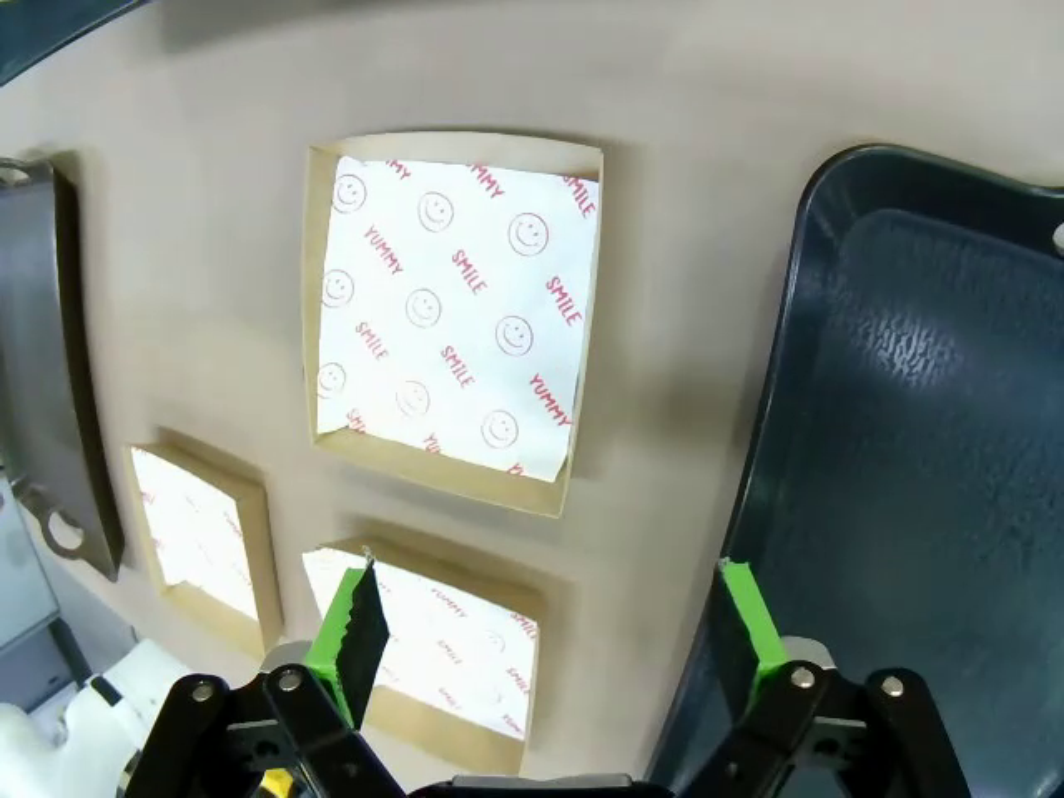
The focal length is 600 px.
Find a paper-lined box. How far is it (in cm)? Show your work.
Position in the image: (459, 408)
Edges: (430, 485), (459, 134)
Size in pixels = √((459 − 430)² + (485 − 134)²) = 352 px
True size ≈ 14.9 cm
Depth = focal length × true size ÷ size in pixels = 600 × 14.9 ÷ 352 = 25.4 cm
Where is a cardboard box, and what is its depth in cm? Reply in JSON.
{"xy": [456, 677], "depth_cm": 33.4}
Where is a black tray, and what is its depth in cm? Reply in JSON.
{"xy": [900, 511], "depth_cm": 21.2}
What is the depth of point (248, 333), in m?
0.312
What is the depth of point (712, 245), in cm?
21.0
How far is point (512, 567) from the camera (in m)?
0.294
